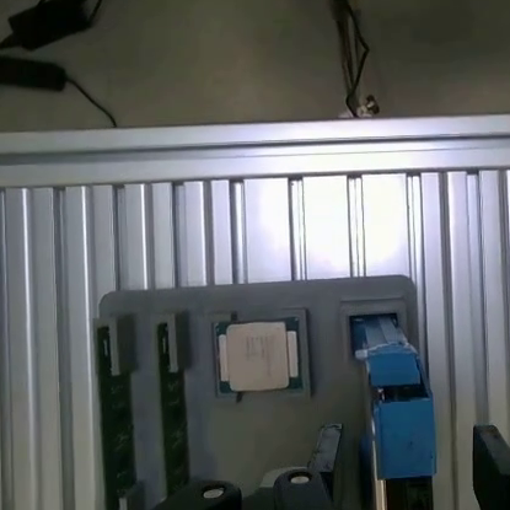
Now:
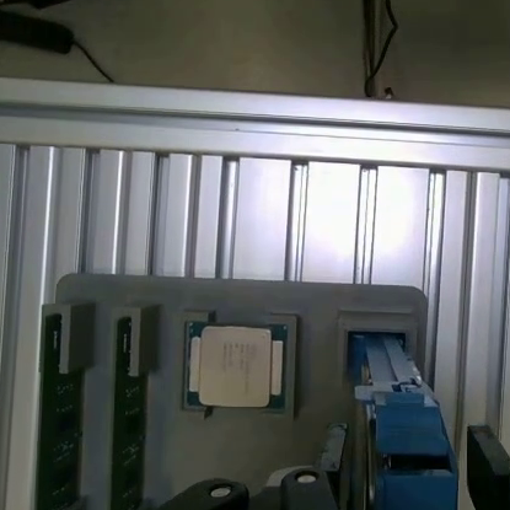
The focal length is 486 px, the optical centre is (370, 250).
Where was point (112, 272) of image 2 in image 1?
[145, 287]
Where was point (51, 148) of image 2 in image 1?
[82, 187]
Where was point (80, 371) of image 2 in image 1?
[127, 373]
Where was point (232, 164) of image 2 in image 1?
[238, 185]
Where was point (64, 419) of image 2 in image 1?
[118, 414]
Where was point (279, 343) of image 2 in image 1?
[293, 333]
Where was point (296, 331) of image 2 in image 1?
[306, 321]
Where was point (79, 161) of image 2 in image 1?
[107, 196]
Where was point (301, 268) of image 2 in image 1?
[305, 268]
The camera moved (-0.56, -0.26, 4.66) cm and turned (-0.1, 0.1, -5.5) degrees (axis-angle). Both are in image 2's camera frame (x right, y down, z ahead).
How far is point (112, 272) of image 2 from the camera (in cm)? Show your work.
In image 1: (145, 287)
Lens distortion: small
With the camera's turn undone = (145, 287) rotated by (0.1, -0.1, 5.5) degrees = (142, 264)
Parallax in x = 142 − 112 = 30 px
Pixels from centre = 142 − 370 = -228 px
Depth = (focal length × move right − pixels from centre × move ahead) / parallax = (486 × (-0.56) − (-228) × 4.66) / 30 = (-272.16 − (-1062.48)) / 30 = 790.32 / 30 = 26.3 cm
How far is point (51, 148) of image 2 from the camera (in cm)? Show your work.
In image 1: (82, 187)
Lens distortion: small
With the camera's turn undone = (82, 187) rotated by (0.1, -0.1, 5.5) degrees = (88, 159)
Parallax in x = 88 − 51 = 37 px
Pixels from centre = 88 − 370 = -282 px
Depth = (focal length × move right − pixels from centre × move ahead) / parallax = (486 × (-0.56) − (-282) × 4.66) / 37 = (-272.16 − (-1314.12)) / 37 = 1041.96 / 37 = 28.2 cm
